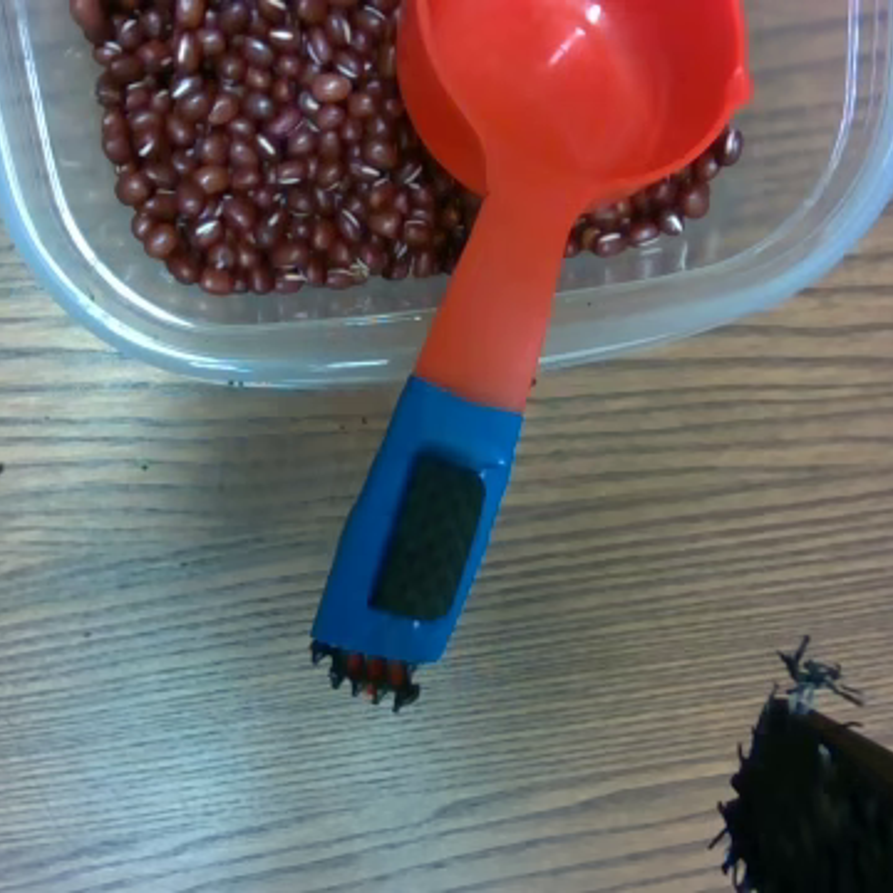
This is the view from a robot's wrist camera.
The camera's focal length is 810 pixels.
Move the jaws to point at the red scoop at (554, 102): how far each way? Right 0.033m; up 0.067m.
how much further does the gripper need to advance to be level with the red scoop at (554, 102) ~0.081m.
